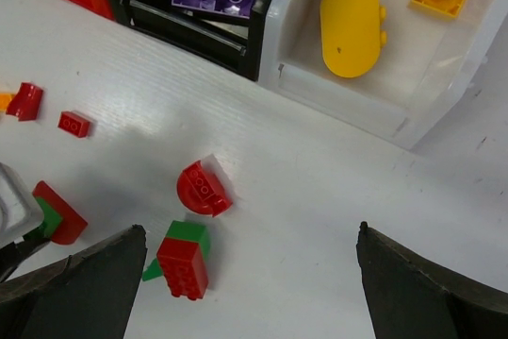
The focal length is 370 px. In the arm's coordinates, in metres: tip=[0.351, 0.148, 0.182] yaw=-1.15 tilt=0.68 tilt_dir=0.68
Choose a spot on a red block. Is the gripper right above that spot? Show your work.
Red block: pixel (178, 257)
Spot straight below the gripper: (300, 168)
Gap right in the image ≈ -0.094 m
Gap up in the image ≈ -0.070 m
Image right, in the arm's axes = (cos(yaw), sin(yaw)) = (cos(-1.15), sin(-1.15)) = (0.408, -0.913)
Image up, in the arm's axes = (-sin(yaw), cos(yaw)) = (0.913, 0.408)
Move = gap right × image right + gap up × image up = -0.094 × (0.408, -0.913) + (-0.070) × (0.913, 0.408) = (-0.102, 0.057) m
Goal = tip + move = (0.351, 0.148) + (-0.102, 0.057) = (0.249, 0.205) m
Distance to move = √((-0.102)² + 0.057²) = 0.117 m
Lined up (within 0.02 m)? 0.117 ≥ 0.02, so no
